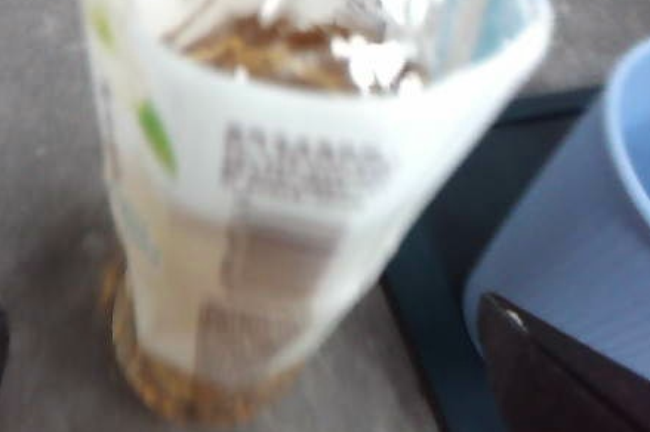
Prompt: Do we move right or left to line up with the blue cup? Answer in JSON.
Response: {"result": "right"}

